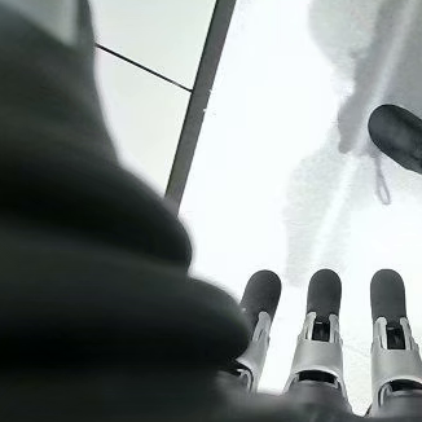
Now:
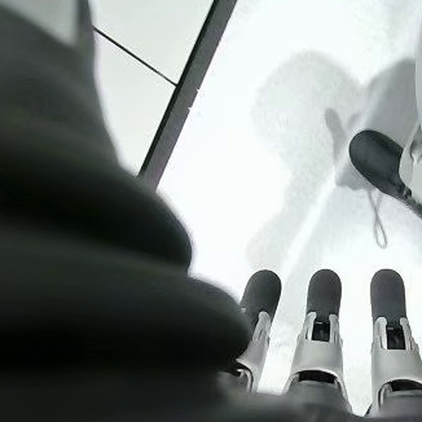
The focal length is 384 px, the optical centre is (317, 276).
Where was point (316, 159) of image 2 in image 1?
[334, 144]
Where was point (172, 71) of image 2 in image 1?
[187, 78]
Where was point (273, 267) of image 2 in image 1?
[304, 255]
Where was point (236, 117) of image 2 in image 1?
[250, 112]
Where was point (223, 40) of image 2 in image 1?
[228, 36]
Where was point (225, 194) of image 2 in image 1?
[250, 190]
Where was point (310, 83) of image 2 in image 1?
[319, 68]
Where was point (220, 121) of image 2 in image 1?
[235, 118]
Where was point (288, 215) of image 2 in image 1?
[312, 203]
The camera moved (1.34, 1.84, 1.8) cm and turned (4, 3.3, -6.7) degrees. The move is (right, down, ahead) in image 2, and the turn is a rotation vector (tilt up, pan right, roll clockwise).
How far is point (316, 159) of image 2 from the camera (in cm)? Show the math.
In image 1: (334, 144)
Lens distortion: small
Without the rotation = (334, 144) rotated by (-4, -3.3, 6.7) degrees = (325, 175)
Parallax in y = 175 − 159 = 16 px
Pixels from centre = 175 − 276 = -101 px
Depth = (focal length × move down − pixels from centre × move ahead) ÷ parallax = (384 × 1.84 − (-101) × 1.8) ÷ 16 = (706.56 − (-181.8)) ÷ 16 = 888.36 ÷ 16 = 55.5 cm
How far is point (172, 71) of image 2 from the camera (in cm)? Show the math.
In image 1: (187, 78)
Lens distortion: small
Without the rotation = (187, 78) rotated by (-4, -3.3, 6.7) degrees = (189, 93)
Parallax in y = 93 − 71 = 22 px
Pixels from centre = 93 − 276 = -183 px
Depth = (focal length × move down − pixels from centre × move ahead) ÷ parallax = (384 × 1.84 − (-183) × 1.8) ÷ 22 = (706.56 − (-329.4)) ÷ 22 = 1035.96 ÷ 22 = 47.1 cm
